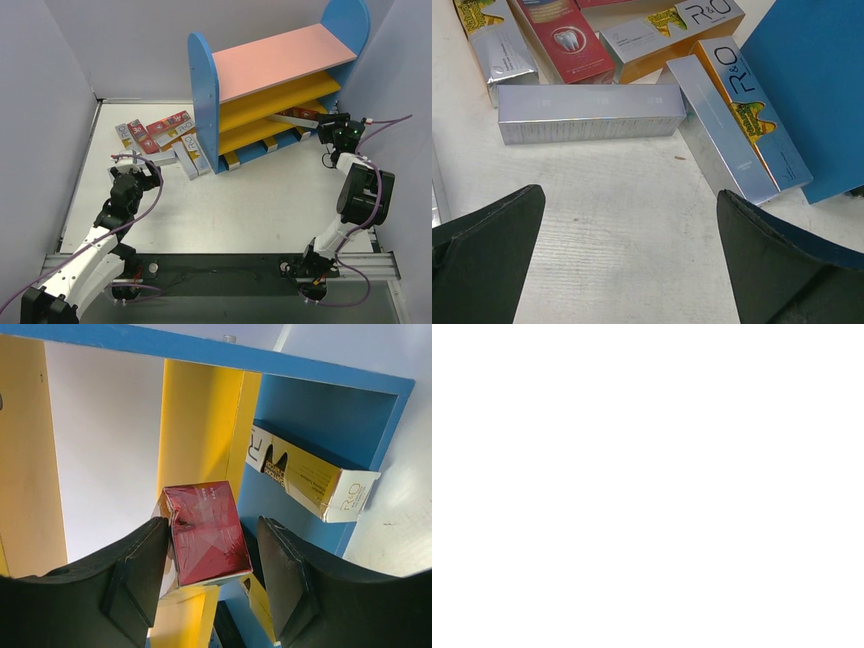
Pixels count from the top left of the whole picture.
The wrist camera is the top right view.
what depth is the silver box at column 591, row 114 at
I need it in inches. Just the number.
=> 11.1
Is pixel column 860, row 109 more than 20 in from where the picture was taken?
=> No
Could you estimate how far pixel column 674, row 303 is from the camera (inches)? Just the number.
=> 11.1
